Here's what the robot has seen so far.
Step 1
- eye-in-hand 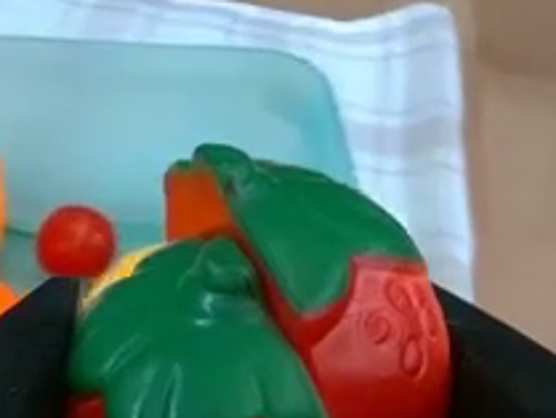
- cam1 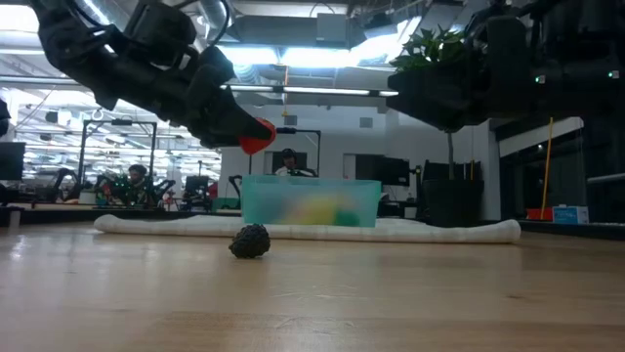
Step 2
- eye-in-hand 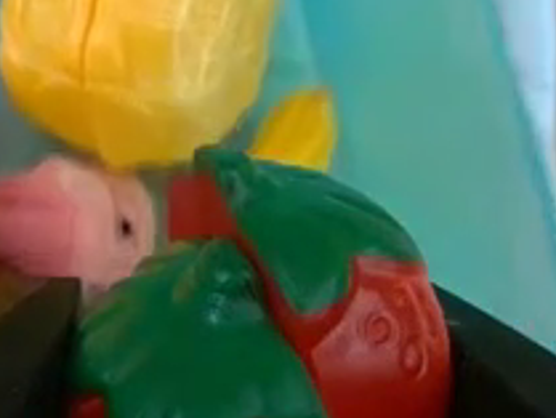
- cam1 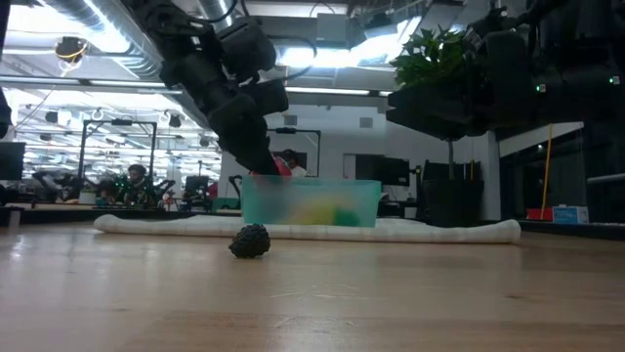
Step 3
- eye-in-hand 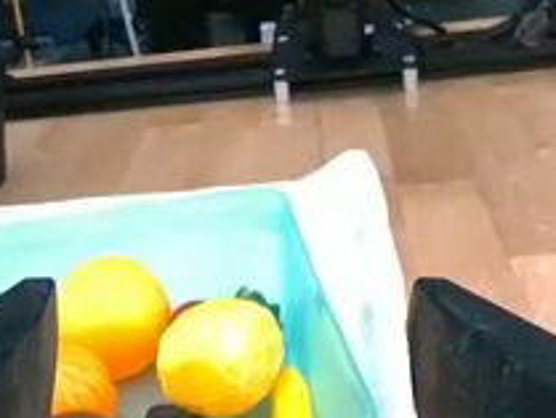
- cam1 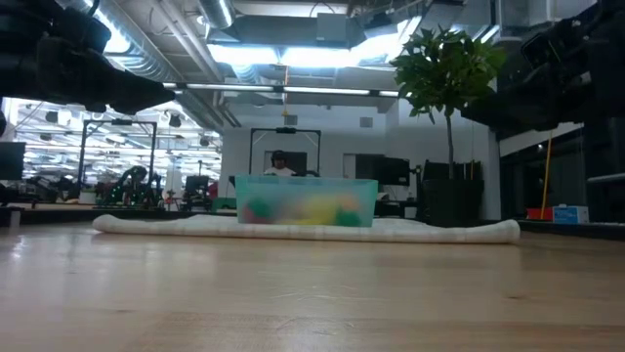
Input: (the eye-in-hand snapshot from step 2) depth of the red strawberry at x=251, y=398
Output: 0.077 m.
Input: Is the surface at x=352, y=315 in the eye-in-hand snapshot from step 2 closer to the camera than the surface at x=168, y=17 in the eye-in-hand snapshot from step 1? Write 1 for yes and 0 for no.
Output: 1
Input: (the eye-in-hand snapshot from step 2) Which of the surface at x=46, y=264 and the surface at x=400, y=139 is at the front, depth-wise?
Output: The surface at x=46, y=264.
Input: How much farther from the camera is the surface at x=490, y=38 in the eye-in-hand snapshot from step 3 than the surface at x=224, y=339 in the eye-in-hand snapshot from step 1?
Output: 0.673 m.
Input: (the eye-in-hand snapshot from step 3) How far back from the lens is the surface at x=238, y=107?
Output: 0.731 m.
